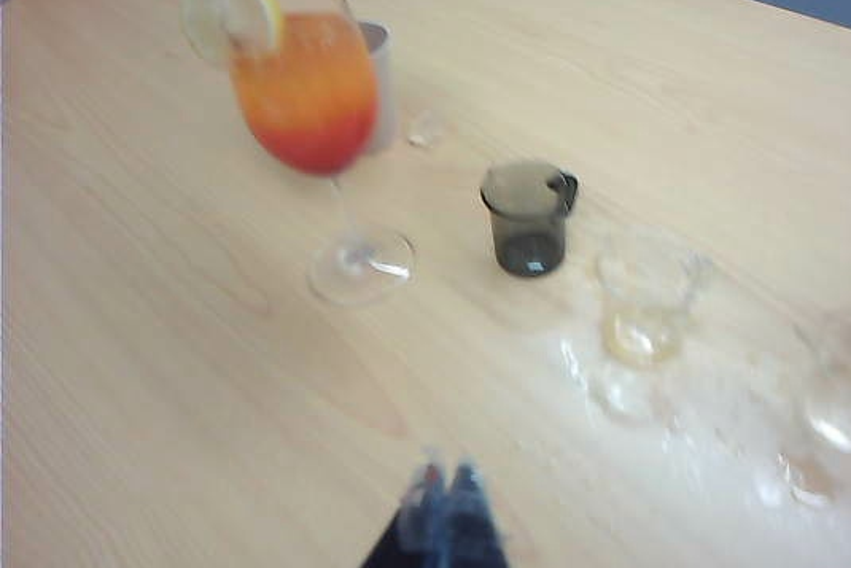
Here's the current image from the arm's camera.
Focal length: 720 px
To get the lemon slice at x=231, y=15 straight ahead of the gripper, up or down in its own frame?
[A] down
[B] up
[A] down
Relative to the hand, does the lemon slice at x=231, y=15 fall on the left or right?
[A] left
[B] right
[A] left
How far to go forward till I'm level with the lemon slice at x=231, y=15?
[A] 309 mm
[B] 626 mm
[A] 309 mm
